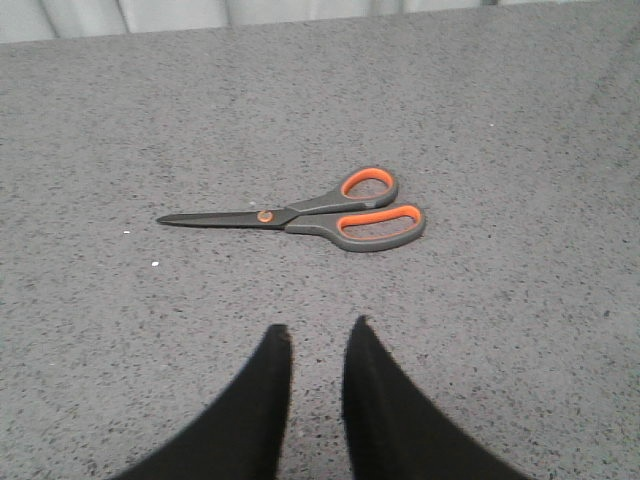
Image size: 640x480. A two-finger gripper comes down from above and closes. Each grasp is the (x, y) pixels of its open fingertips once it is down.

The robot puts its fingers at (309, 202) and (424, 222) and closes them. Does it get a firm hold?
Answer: No

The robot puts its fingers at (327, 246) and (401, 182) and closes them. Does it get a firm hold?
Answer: Yes

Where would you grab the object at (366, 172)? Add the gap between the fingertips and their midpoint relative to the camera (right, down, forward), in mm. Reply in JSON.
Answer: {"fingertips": [[339, 172], [363, 260]], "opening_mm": 88, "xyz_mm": [23, -6, 382]}

